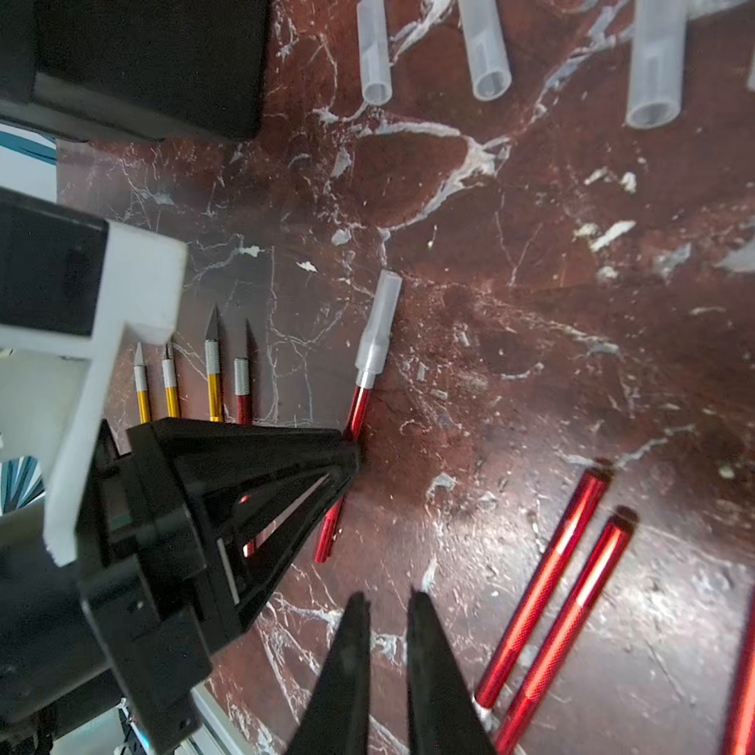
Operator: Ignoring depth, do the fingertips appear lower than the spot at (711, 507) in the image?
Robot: yes
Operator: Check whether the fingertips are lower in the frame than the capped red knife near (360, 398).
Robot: yes
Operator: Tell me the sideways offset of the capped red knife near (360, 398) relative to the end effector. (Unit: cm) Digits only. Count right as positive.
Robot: -1.2
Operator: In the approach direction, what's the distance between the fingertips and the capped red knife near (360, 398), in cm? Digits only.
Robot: 10.7
